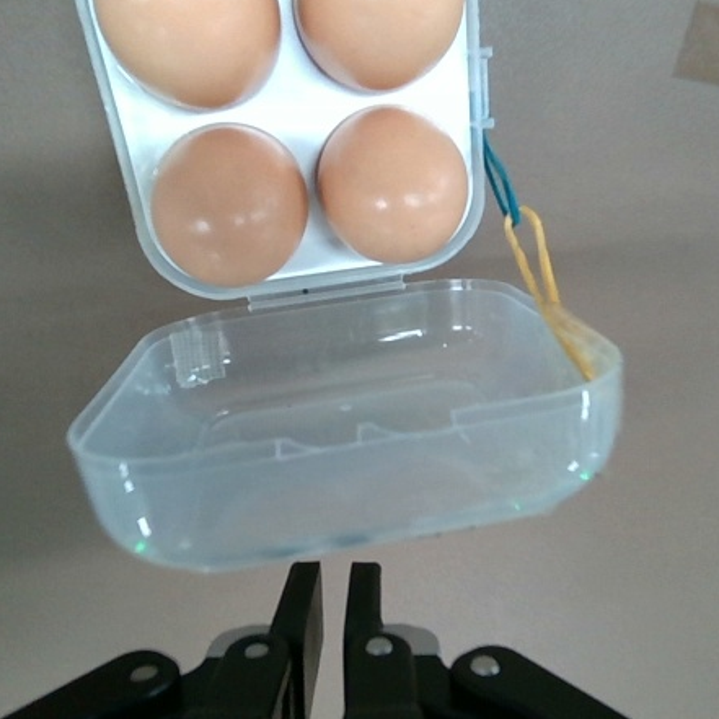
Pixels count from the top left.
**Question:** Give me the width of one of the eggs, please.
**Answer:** 0.04 m

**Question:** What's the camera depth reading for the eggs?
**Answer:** 0.16 m

